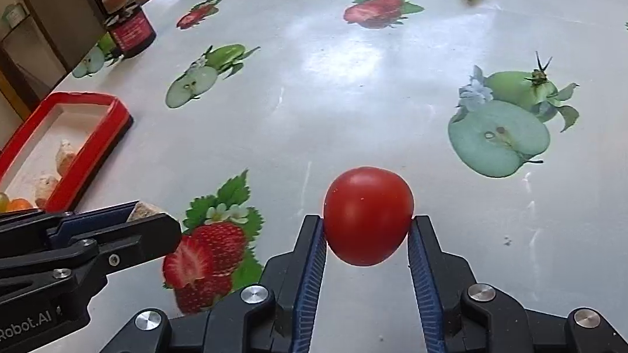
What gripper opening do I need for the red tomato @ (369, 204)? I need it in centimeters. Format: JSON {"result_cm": 2.9}
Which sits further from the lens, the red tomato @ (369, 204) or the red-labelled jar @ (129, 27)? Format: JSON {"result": "red-labelled jar"}
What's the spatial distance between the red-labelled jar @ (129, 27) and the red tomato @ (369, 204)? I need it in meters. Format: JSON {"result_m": 0.440}
